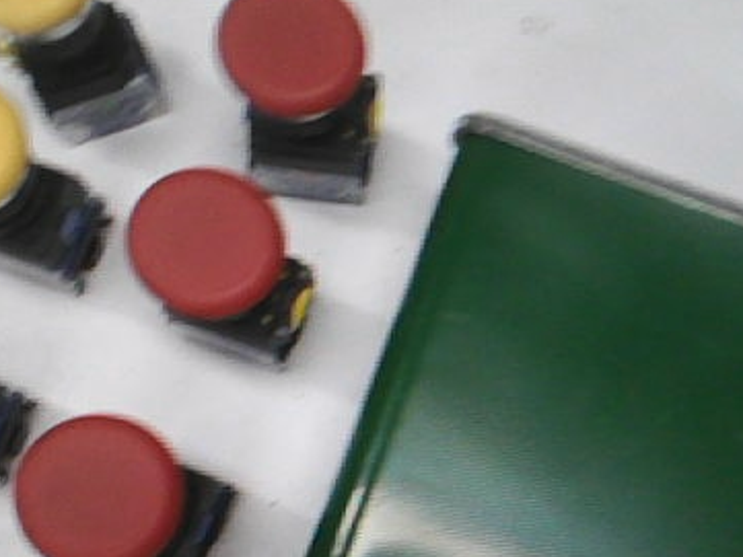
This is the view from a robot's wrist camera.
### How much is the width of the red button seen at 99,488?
It measures about 0.038 m.

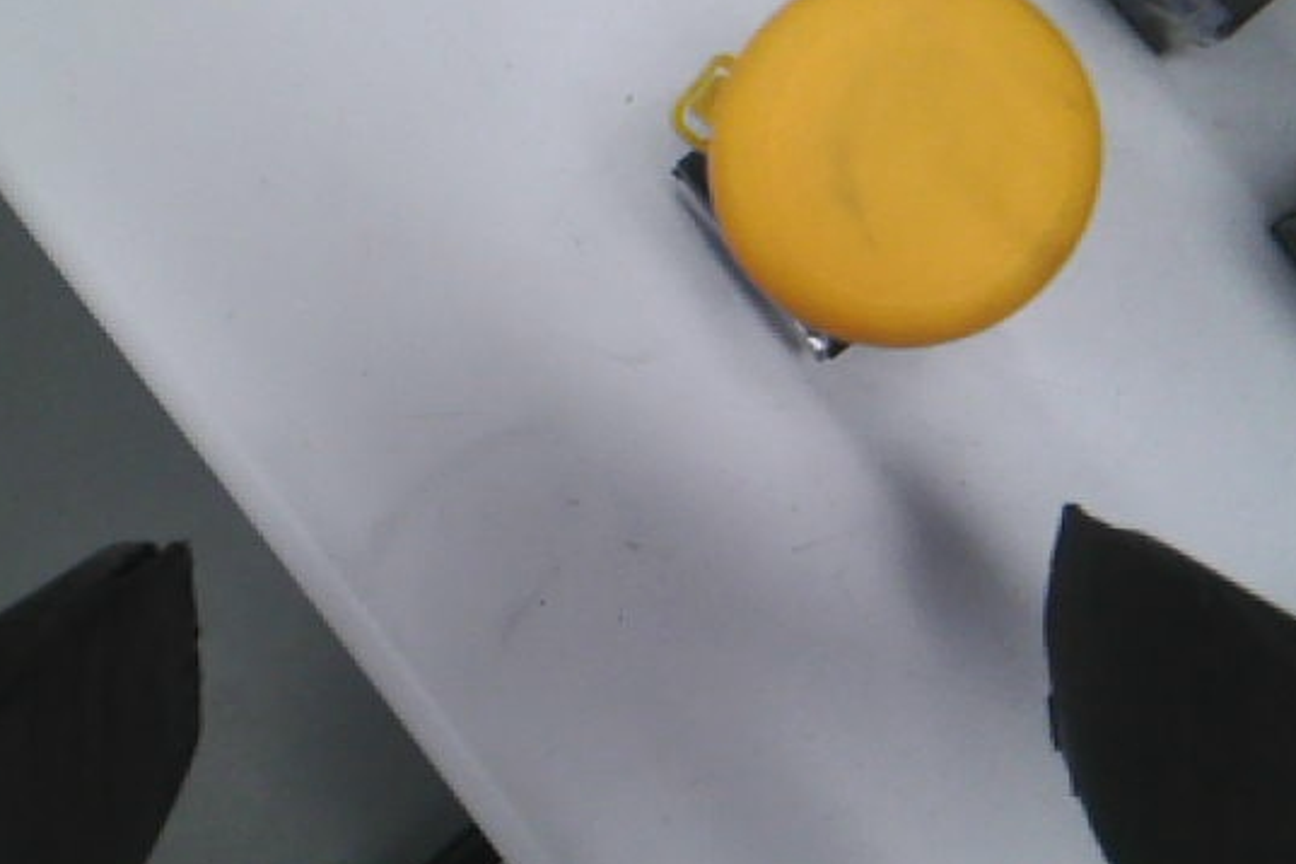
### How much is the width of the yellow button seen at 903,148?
It measures about 0.038 m.

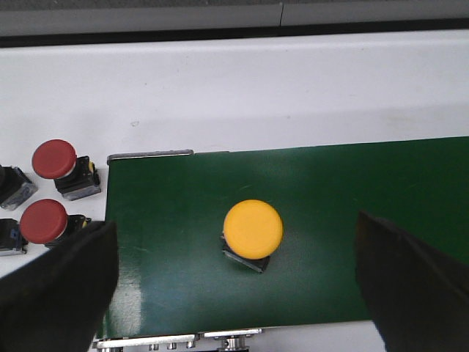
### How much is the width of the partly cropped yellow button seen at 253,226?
It measures about 0.039 m.

